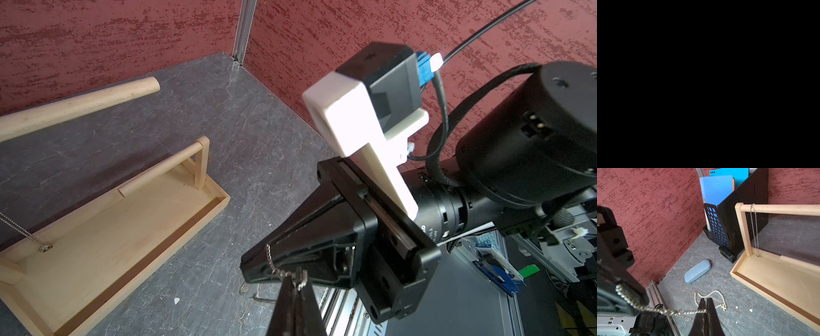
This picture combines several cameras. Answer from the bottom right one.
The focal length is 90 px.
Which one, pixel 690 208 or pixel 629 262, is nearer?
pixel 629 262

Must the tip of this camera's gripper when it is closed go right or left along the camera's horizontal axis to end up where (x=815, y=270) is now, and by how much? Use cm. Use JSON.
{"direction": "right", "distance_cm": 23.1}

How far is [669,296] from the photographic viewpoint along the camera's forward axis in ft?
1.70

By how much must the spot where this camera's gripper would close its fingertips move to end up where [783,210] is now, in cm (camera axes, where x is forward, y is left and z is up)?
(11.4, -16.6, 13.5)

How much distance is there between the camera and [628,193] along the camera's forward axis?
441 mm

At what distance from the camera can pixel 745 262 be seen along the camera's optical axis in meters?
0.44

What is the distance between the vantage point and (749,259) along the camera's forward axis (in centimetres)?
43.9

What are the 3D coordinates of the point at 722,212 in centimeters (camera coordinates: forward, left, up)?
(30.2, -4.5, 12.0)

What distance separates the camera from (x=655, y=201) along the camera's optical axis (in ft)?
1.72

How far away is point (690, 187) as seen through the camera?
632 millimetres

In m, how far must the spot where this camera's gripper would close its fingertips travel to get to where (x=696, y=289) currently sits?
0.40

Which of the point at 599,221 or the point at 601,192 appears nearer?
the point at 599,221

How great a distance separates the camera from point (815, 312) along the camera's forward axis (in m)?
0.27

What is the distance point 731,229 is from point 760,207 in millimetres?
138

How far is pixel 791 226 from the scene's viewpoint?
0.45m

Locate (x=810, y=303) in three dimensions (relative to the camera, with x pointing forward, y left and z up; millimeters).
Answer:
(284, -297, -140)

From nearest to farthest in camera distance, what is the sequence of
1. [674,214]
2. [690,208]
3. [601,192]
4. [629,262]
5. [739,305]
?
[629,262] → [739,305] → [601,192] → [674,214] → [690,208]

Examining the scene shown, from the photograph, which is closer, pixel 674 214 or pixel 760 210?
pixel 760 210

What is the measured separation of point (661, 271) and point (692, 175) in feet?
2.13

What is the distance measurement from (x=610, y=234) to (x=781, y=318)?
1.422ft

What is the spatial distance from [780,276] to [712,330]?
0.39 m

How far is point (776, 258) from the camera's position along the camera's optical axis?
37.2cm

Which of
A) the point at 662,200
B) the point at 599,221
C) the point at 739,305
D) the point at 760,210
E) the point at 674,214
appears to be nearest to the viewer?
the point at 599,221

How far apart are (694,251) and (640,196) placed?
1.337 ft

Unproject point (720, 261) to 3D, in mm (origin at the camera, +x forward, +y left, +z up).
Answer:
(506, -66, -46)

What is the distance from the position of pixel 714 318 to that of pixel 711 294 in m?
0.38

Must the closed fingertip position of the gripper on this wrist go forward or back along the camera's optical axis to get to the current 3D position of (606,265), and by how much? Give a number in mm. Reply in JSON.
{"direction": "back", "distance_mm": 41}
